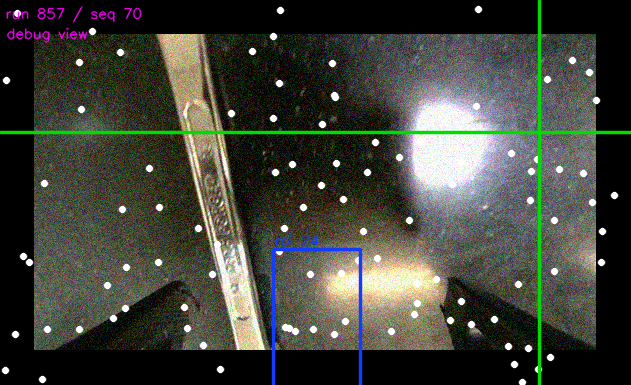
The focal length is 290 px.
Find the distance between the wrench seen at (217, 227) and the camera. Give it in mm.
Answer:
117 mm
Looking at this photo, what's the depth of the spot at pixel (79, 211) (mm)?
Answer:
119 mm
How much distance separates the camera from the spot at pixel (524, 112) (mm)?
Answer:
95 mm
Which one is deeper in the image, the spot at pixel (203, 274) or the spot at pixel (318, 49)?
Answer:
the spot at pixel (203, 274)
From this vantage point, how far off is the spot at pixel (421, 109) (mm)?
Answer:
97 mm
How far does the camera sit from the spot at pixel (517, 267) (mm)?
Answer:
120 mm
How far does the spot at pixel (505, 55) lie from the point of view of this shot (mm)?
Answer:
91 mm
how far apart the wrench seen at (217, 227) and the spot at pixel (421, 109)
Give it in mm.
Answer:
90 mm
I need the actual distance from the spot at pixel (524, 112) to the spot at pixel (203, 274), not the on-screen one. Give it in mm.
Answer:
141 mm
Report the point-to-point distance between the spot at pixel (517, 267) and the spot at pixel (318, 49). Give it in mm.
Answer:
119 mm
